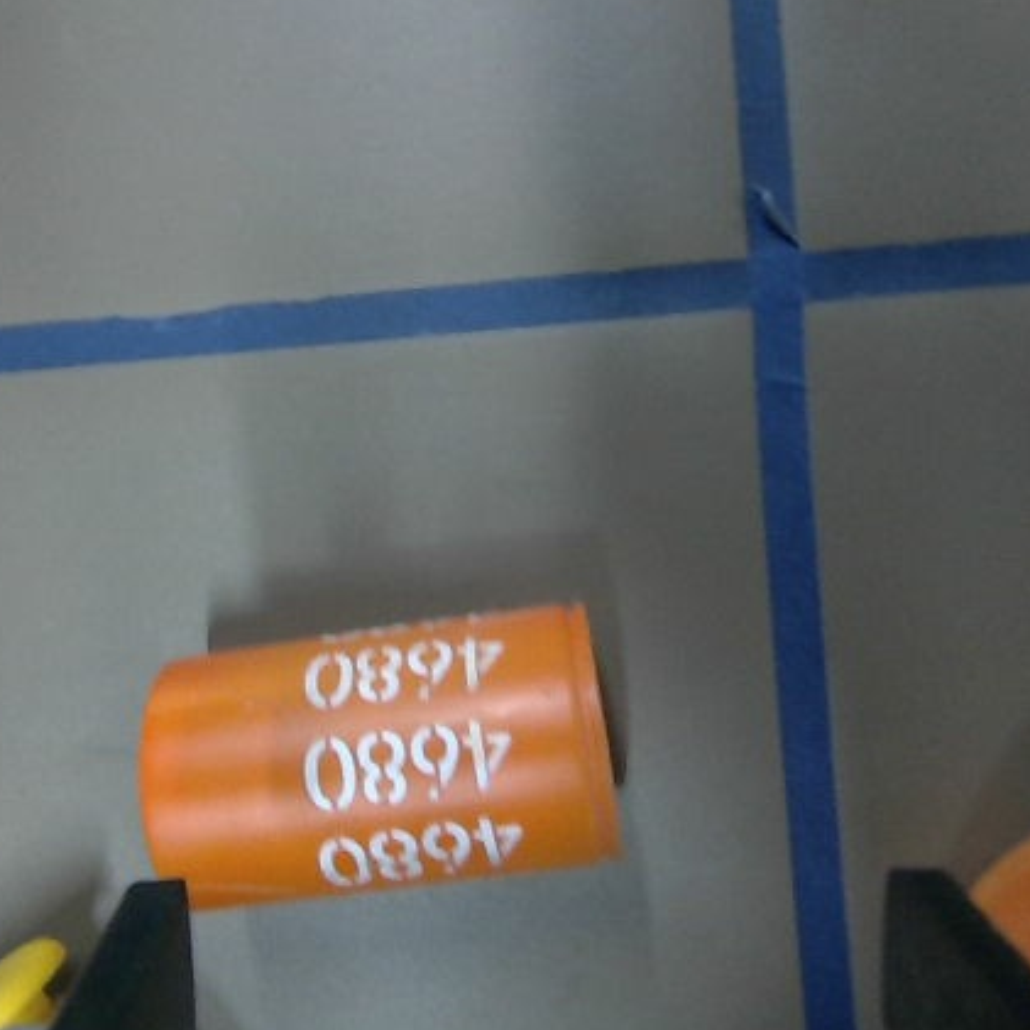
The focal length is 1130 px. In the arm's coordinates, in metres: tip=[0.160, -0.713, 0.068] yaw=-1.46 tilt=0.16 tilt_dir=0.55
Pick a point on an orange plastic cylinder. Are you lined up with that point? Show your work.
Orange plastic cylinder: pixel (429, 752)
Going straight down, the gripper lands at: (528, 846)
Offset right in the image ≈ -0.016 m
Offset up in the image ≈ 0.016 m
Image right, in the arm's axes = (cos(yaw), sin(yaw)) = (cos(-1.46), sin(-1.46)) = (0.111, -0.994)
Image up, in the arm's axes = (-sin(yaw), cos(yaw)) = (0.994, 0.111)
Move = offset right × image right + offset up × image up = -0.016 × (0.111, -0.994) + 0.016 × (0.994, 0.111) = (0.014, 0.018) m
Goal = tip + move = (0.160, -0.713) + (0.014, 0.018) = (0.174, -0.695) m
Length of the move = √(0.014² + 0.018²) = 0.023 m
Lined up (within 0.02 m)? 0.023 ≥ 0.02, so no
